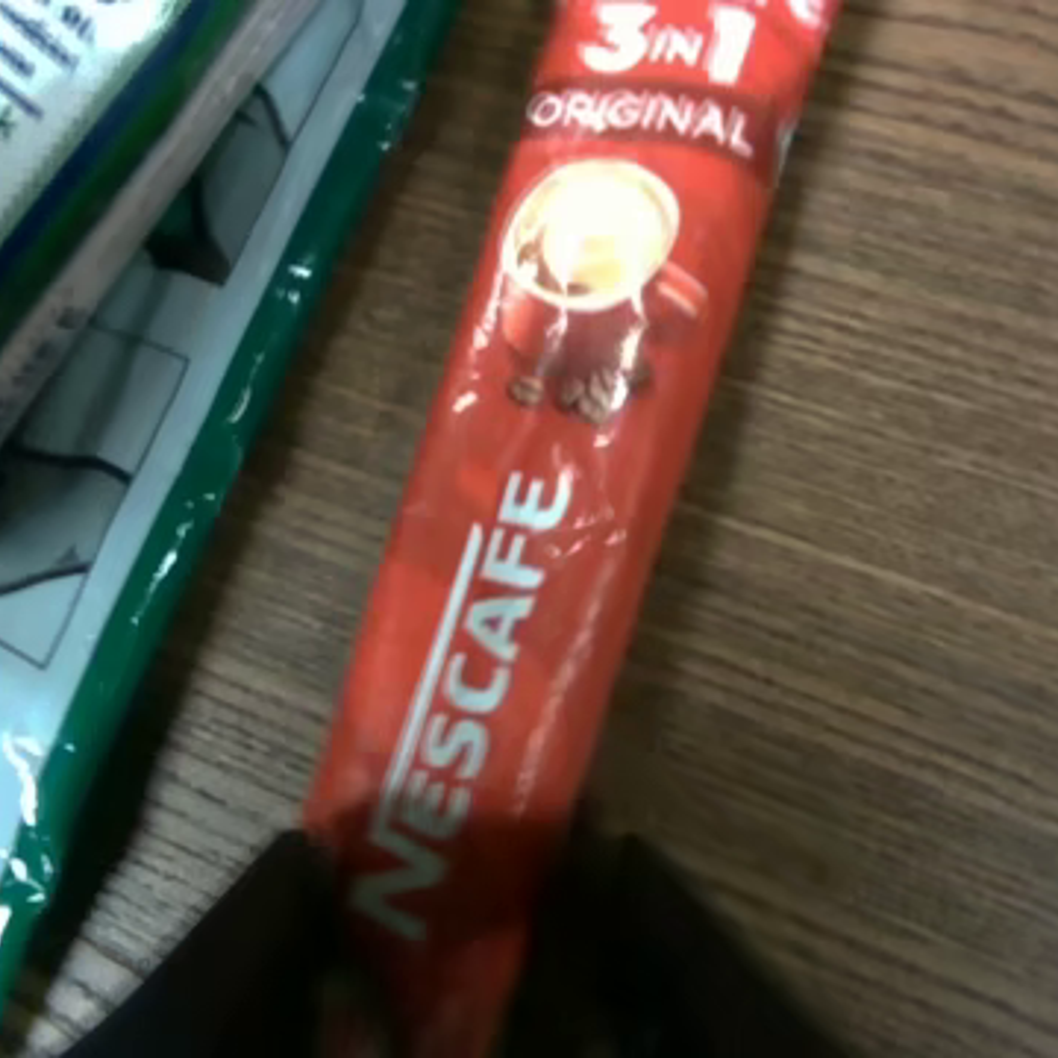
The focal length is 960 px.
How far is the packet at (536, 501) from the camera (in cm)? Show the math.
True size: about 2.5 cm
Edges: (415, 463), (656, 540)
Size in the image = sqrt((656 - 415)^2 + (540 - 463)^2) = 253 px
Distance = focal length * true size / size in the image = 960 * 2.5 / 253 = 9.5 cm
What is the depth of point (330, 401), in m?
0.115
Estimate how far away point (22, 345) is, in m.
0.095
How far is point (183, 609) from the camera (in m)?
0.114
